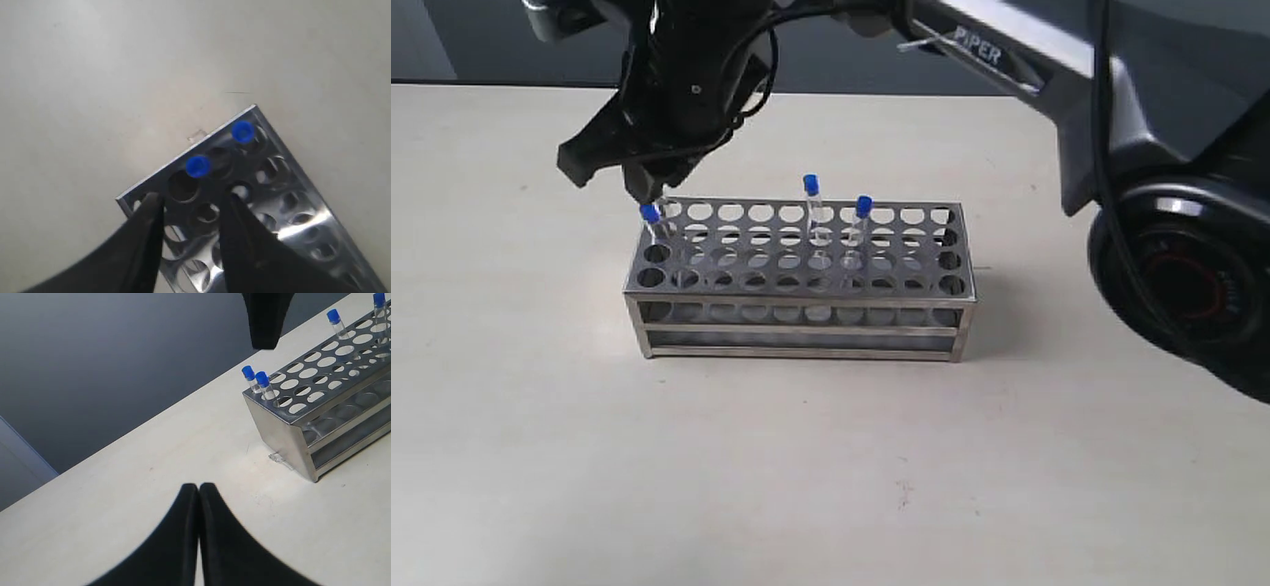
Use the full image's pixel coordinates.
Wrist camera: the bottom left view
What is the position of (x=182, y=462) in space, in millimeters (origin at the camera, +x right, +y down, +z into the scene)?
(-20, 63, 508)

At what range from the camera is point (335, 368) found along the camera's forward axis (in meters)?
0.358

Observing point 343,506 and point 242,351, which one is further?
point 242,351

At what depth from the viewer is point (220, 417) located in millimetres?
565

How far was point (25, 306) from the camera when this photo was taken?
0.889m

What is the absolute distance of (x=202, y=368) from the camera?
1.061 m

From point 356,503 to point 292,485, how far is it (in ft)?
0.238

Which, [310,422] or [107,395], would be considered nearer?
[310,422]

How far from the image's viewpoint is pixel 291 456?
1.182ft

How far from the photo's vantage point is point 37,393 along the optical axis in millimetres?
986

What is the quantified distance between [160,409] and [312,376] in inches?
30.45

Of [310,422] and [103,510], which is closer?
[310,422]

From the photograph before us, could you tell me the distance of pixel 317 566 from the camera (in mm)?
271

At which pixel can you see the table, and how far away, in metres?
(122,495), 0.518 metres

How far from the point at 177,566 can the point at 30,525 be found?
0.626 metres

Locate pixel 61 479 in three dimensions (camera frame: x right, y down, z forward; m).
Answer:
(-0.300, 0.122, 0.684)

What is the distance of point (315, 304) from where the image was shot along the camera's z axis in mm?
1048

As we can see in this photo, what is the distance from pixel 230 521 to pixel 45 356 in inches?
39.95
